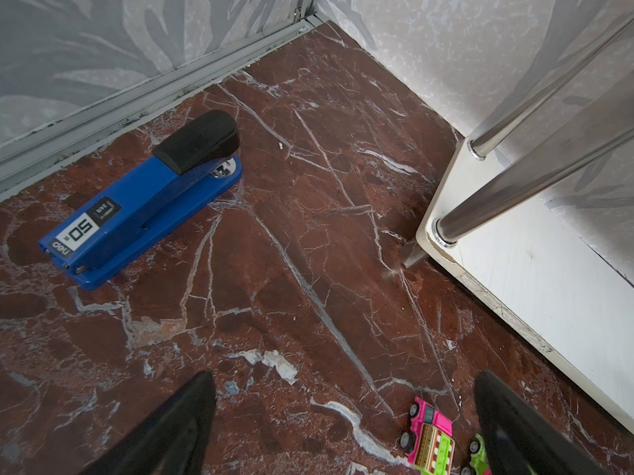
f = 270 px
In the wrist camera image, what side-to-side and up-down translation aligns the tool tip with the pink-and-green toy car located at (426, 442)? Use mm. Roughly is fine. Don't use digits.

Sixty-four millimetres right and one hundred forty-three millimetres down.

In the left-right direction, how far is the blue stapler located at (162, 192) from the fingers? Use mm. Roughly is fine. Don't use digits.

One hundred twenty-eight millimetres left.

In the wrist camera's image, what's the vertical gap between the blue stapler and the gripper's pointing direction? Use mm. Roughly is fine. Don't use digits.

Twenty-nine millimetres up.

fingertips to the blue stapler, forward component along the gripper's pointing direction only? Use mm. Roughly is fine. Don't use digits.

One hundred twenty-two millimetres.

